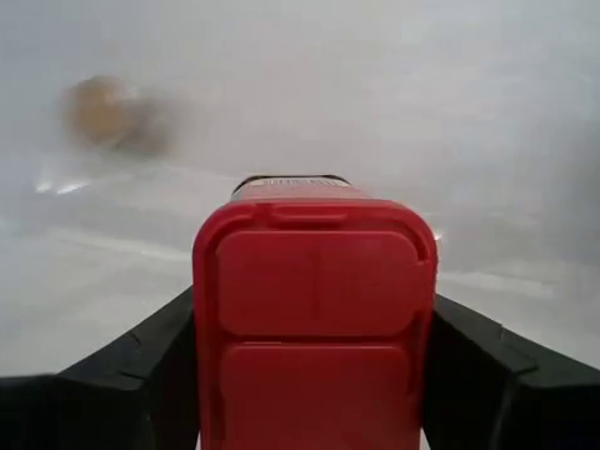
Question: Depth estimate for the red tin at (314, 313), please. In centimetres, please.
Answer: 8.2 cm

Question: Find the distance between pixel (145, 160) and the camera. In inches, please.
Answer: 10.7 in

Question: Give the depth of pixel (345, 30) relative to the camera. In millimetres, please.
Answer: 269 mm

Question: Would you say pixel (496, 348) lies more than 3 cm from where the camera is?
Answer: yep

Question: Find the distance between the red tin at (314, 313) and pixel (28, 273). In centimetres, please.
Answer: 27.6 cm

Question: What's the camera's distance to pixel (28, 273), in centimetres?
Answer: 27.4 cm

